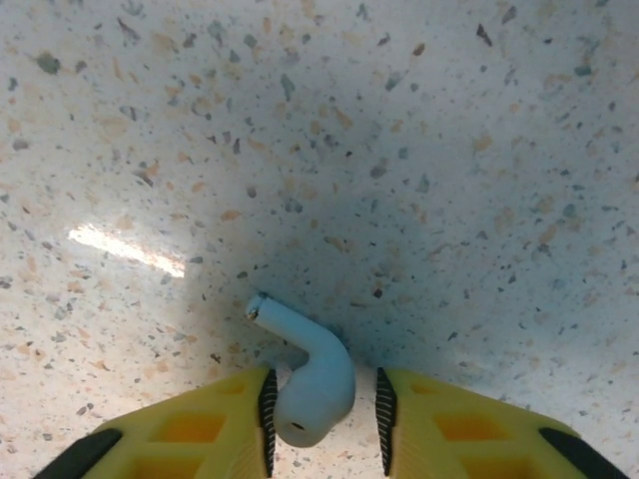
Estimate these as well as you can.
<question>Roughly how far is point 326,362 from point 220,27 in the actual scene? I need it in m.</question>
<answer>About 0.069 m.</answer>
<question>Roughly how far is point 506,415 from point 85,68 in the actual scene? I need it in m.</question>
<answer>About 0.095 m.</answer>
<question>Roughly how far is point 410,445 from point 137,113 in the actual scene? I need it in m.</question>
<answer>About 0.077 m.</answer>
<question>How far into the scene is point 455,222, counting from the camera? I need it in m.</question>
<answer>About 0.082 m.</answer>
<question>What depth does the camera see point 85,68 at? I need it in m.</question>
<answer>About 0.069 m.</answer>
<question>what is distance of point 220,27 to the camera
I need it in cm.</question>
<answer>About 6.8 cm.</answer>
